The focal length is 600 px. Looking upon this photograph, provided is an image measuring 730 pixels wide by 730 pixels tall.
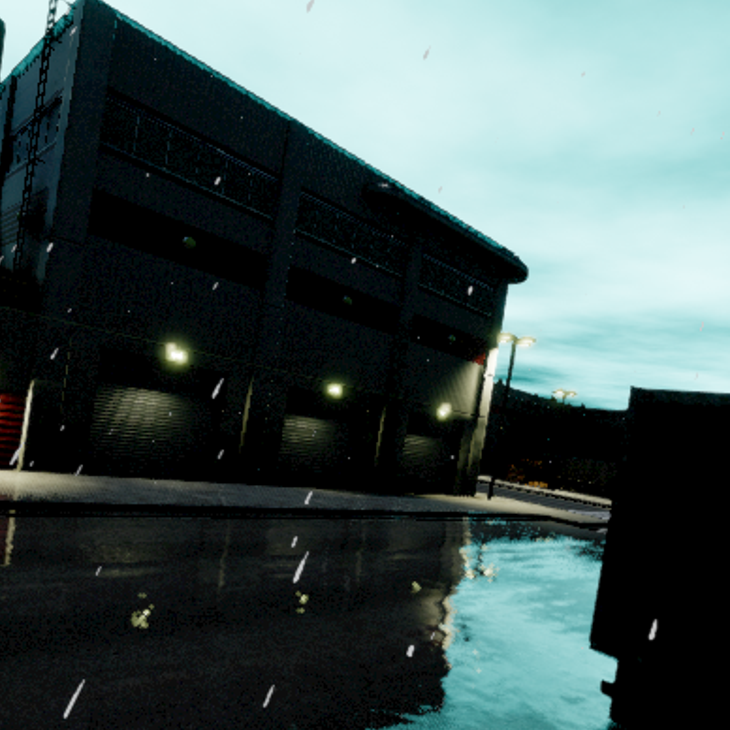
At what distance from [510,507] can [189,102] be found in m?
24.6

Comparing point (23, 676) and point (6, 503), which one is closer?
point (23, 676)

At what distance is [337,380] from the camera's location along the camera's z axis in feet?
92.6

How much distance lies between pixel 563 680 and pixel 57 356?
17752 mm

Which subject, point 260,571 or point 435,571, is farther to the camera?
point 435,571

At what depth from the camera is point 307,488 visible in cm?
2663

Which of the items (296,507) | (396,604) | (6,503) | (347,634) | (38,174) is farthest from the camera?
(38,174)

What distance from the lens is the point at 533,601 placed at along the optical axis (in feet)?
41.9

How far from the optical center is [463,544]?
19.1 m

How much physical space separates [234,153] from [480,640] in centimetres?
2058

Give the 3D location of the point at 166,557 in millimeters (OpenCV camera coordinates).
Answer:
(-4022, 3988, 11845)

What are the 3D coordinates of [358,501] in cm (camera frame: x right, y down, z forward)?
(-23, 583, 2452)

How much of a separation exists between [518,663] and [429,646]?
4.49 feet

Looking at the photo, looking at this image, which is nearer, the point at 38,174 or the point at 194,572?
the point at 194,572

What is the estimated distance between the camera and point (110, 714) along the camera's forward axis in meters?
5.53

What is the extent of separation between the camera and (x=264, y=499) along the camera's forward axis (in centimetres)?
2077

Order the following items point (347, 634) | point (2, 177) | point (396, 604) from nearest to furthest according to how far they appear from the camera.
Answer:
1. point (347, 634)
2. point (396, 604)
3. point (2, 177)

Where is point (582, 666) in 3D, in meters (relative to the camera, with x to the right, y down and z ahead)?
(3.45, 4.80, 8.88)

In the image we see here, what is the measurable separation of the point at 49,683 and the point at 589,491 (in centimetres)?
6919

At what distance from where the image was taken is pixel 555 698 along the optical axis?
747 centimetres

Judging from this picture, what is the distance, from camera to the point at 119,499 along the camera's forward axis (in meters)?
16.4

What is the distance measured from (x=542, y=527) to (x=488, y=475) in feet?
144

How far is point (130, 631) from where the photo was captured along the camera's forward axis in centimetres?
772
